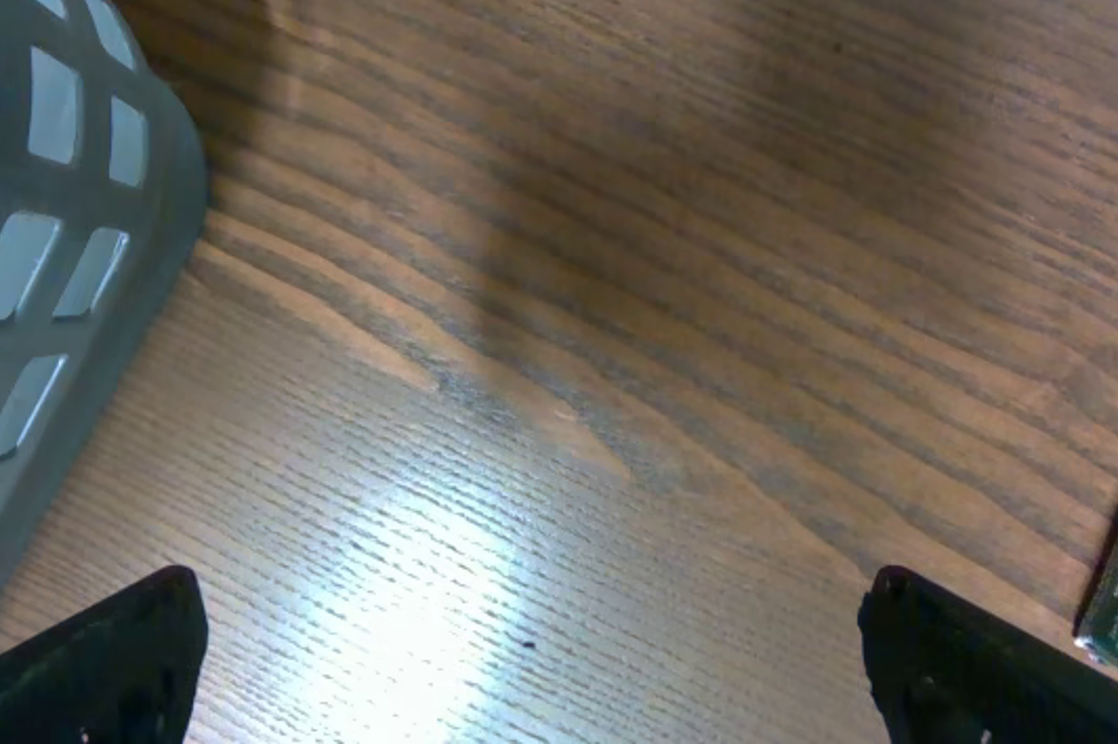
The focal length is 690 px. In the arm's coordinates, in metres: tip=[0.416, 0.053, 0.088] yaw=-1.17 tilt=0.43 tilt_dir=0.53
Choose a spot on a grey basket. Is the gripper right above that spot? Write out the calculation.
Grey basket: at (28, 158)
Where the gripper would land: (545, 475)
Error right in the picture ≈ -0.089 m
Error up in the picture ≈ 0.069 m
Picture right, in the arm's axes = (cos(yaw), sin(yaw)) = (cos(-1.17), sin(-1.17)) = (0.390, -0.921)
Picture up, in the arm's axes = (-sin(yaw), cos(yaw)) = (0.921, 0.390)
Move = error right × picture right + error up × picture up = -0.089 × (0.390, -0.921) + 0.069 × (0.921, 0.390) = (0.029, 0.109) m
New position = tip + move = (0.416, 0.053) + (0.029, 0.109) = (0.445, 0.162) m
Length of the move = √(0.029² + 0.109²) = 0.113 m
Lined up (within 0.02 m)? 0.113 ≥ 0.02, so no
